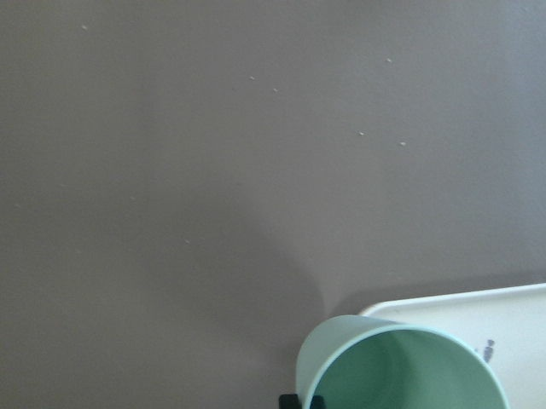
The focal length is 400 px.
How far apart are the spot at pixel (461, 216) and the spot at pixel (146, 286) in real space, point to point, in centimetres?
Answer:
21.3 centimetres
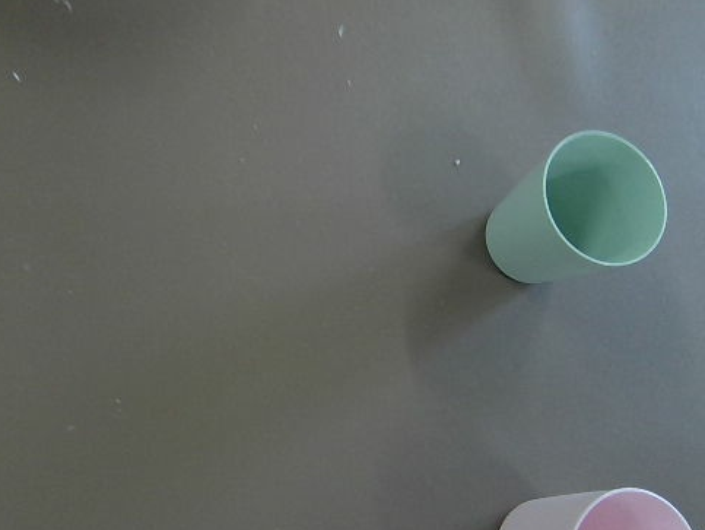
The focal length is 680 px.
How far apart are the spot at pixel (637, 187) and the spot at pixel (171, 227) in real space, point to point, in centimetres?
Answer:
19.9 centimetres
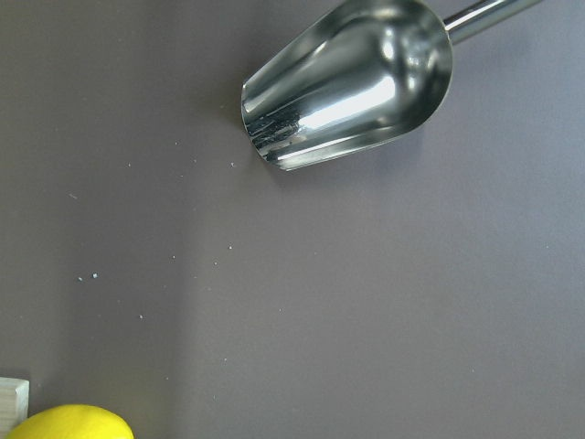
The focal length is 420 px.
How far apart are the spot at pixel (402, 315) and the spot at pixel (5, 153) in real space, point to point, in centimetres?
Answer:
32.4 centimetres
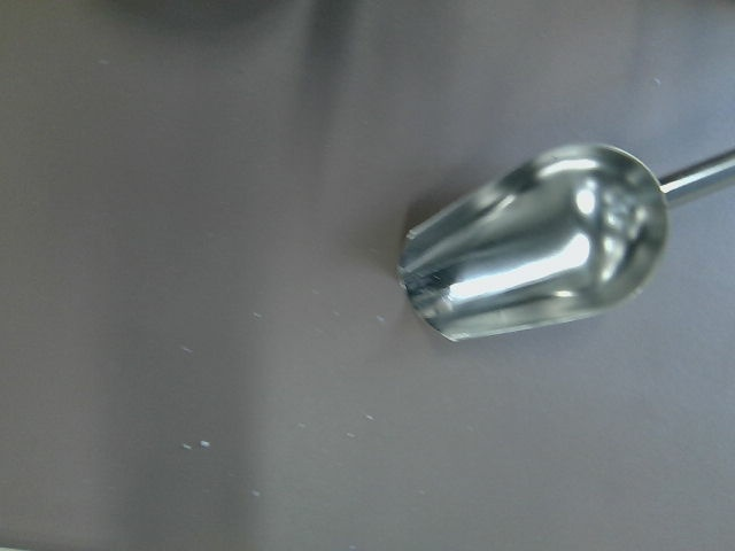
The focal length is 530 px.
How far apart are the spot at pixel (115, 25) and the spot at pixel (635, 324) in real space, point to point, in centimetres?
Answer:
36.5 centimetres
